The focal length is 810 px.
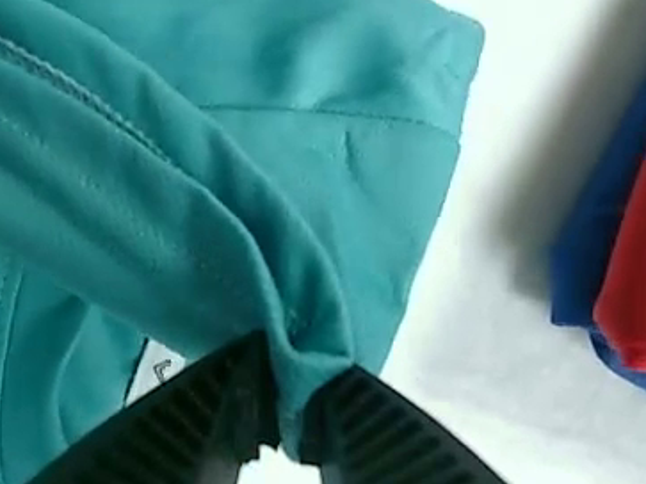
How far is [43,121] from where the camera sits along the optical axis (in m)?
0.142

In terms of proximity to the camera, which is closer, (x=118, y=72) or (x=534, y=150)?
(x=118, y=72)

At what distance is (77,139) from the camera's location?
0.142 metres

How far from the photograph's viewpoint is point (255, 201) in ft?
0.472

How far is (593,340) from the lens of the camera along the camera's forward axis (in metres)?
0.196

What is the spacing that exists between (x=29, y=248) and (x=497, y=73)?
122mm

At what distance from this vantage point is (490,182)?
0.205 meters

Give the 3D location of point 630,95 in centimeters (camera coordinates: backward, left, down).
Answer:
(-21.2, -8.0, -3.8)

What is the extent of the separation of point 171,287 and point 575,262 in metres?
0.099

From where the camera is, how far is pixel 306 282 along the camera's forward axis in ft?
0.464

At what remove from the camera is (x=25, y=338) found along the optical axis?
0.170 metres

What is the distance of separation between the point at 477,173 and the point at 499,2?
44 mm

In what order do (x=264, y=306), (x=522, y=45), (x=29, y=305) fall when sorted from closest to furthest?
(x=264, y=306) < (x=29, y=305) < (x=522, y=45)

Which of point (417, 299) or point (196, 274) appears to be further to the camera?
point (417, 299)

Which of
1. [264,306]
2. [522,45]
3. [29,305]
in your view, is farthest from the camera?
[522,45]

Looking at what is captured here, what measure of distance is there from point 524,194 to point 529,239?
0.037ft

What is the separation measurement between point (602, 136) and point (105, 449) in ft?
0.514

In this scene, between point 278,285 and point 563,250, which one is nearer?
point 278,285

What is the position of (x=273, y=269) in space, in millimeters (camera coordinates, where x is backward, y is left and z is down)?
(-142, 9, 5)

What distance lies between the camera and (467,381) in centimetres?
20.5

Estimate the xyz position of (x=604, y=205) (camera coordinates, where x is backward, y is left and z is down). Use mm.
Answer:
(-195, -67, -9)

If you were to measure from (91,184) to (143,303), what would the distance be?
0.077 feet

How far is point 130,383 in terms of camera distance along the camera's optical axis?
0.175 metres
